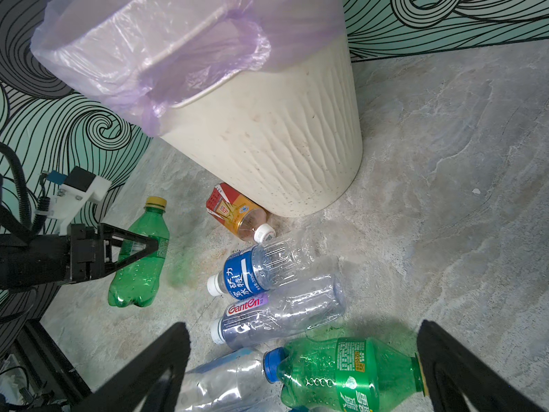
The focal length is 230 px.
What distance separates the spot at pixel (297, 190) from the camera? Somewhere near 30.3cm.
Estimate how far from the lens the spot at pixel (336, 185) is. It's roughly 32.8cm from the lens.
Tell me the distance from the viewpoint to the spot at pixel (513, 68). Around 30.0cm.
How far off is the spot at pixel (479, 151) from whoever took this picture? It's 28.2cm away.
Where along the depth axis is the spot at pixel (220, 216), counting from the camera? Around 38.9cm.
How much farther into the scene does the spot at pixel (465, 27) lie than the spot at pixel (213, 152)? It's 12.0cm farther away.
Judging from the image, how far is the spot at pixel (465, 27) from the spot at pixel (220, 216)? Estimated: 50.8cm.
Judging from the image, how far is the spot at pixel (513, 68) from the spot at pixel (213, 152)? Estimated: 44.0cm.
